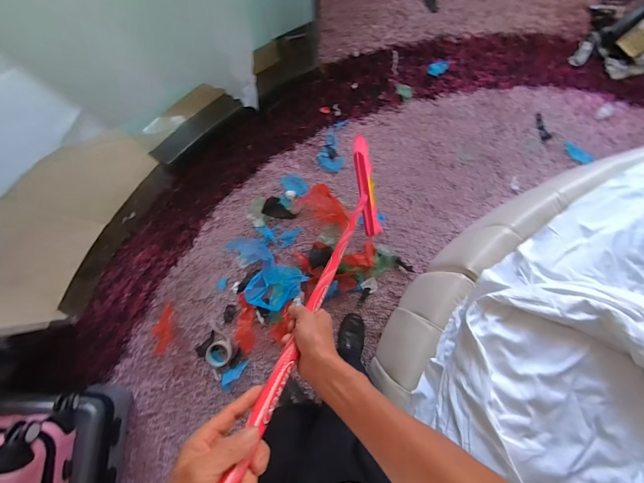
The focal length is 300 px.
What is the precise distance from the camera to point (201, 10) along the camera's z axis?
719 mm

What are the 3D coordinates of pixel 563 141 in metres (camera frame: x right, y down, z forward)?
(0.982, -0.409, 1.224)

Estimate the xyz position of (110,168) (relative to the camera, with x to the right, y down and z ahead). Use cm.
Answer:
(-75.6, -26.1, 107.3)

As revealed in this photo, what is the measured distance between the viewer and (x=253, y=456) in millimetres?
290

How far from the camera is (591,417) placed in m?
0.595

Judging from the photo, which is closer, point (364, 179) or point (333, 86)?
point (364, 179)

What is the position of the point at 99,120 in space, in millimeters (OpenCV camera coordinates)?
(-499, -270, 674)

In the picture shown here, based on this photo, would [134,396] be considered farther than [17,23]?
Yes

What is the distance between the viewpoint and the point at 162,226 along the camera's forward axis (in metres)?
1.187

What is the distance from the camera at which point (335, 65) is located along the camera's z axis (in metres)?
1.243

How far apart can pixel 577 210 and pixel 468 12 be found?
100.6 cm

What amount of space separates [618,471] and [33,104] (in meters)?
1.318

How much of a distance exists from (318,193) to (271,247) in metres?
0.281

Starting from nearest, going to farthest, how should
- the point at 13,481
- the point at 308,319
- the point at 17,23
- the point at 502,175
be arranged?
the point at 308,319
the point at 17,23
the point at 13,481
the point at 502,175

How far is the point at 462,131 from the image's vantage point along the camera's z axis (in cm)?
122.9

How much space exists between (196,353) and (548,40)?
191.9 centimetres

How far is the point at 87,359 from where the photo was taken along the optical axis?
1.137m

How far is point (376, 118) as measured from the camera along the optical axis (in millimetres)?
1242

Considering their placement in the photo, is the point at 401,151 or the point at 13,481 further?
the point at 401,151

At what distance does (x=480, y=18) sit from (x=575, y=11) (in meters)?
0.353

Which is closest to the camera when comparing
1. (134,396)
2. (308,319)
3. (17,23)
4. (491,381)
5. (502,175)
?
(308,319)

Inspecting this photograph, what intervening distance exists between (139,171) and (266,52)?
2.156ft

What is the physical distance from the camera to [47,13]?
19.35 inches
